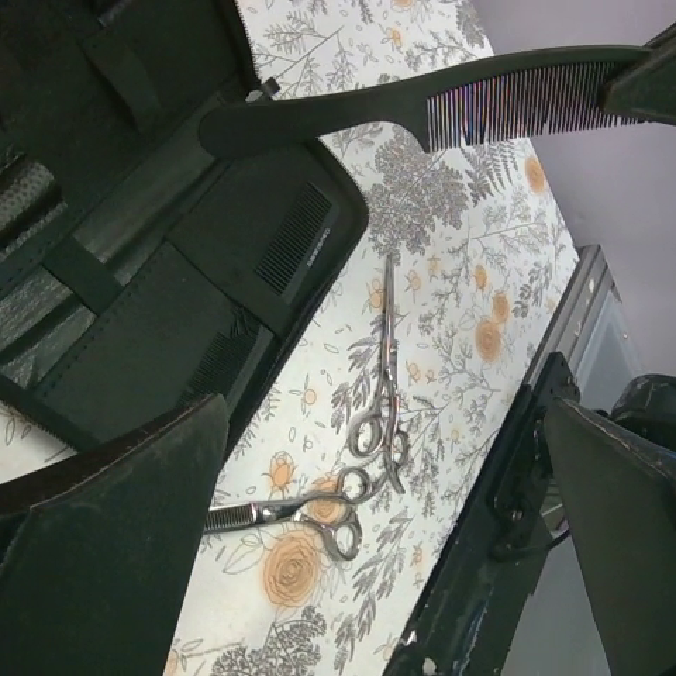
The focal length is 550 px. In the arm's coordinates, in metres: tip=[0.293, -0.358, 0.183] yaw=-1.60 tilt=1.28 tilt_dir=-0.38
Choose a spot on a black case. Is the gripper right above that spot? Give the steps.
Black case: pixel (138, 273)
Spot straight below the gripper: (133, 435)
Offset right in the image ≈ -0.009 m
Offset up in the image ≈ 0.073 m
Image right, in the arm's axes = (cos(yaw), sin(yaw)) = (cos(-1.60), sin(-1.60)) = (-0.029, -1.000)
Image up, in the arm's axes = (-sin(yaw), cos(yaw)) = (1.000, -0.029)
Move = offset right · image right + offset up · image up = -0.009 · (-0.029, -1.000) + 0.073 · (1.000, -0.029) = (0.073, 0.007) m
New position = tip + move = (0.293, -0.358) + (0.073, 0.007) = (0.366, -0.351) m
Distance to move = √(0.073² + 0.007²) = 0.073 m
Lined up (within 0.02 m)? 0.073 ≥ 0.02, so no
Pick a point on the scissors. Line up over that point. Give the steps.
Scissors: pixel (248, 514)
Spot straight below the gripper: (133, 435)
Offset right in the image ≈ 0.063 m
Offset up in the image ≈ -0.037 m
Image right, in the arm's axes = (cos(yaw), sin(yaw)) = (cos(-1.60), sin(-1.60)) = (-0.029, -1.000)
Image up, in the arm's axes = (-sin(yaw), cos(yaw)) = (1.000, -0.029)
Move = offset right · image right + offset up · image up = 0.063 · (-0.029, -1.000) + (-0.037) · (1.000, -0.029) = (-0.039, -0.062) m
New position = tip + move = (0.293, -0.358) + (-0.039, -0.062) = (0.254, -0.420) m
Distance to move = √((-0.039)² + (-0.062)²) = 0.073 m
Lined up to begin with (within 0.02 m)? 0.073 ≥ 0.02, so no
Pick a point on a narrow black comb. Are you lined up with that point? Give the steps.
Narrow black comb: pixel (538, 92)
Spot straight below the gripper: (133, 435)
Offset right in the image ≈ 0.082 m
Offset up in the image ≈ 0.142 m
Image right, in the arm's axes = (cos(yaw), sin(yaw)) = (cos(-1.60), sin(-1.60)) = (-0.029, -1.000)
Image up, in the arm's axes = (-sin(yaw), cos(yaw)) = (1.000, -0.029)
Move = offset right · image right + offset up · image up = 0.082 · (-0.029, -1.000) + 0.142 · (1.000, -0.029) = (0.140, -0.086) m
New position = tip + move = (0.293, -0.358) + (0.140, -0.086) = (0.433, -0.444) m
Distance to move = √(0.140² + (-0.086)²) = 0.164 m
Lined up (within 0.02 m)? 0.164 ≥ 0.02, so no
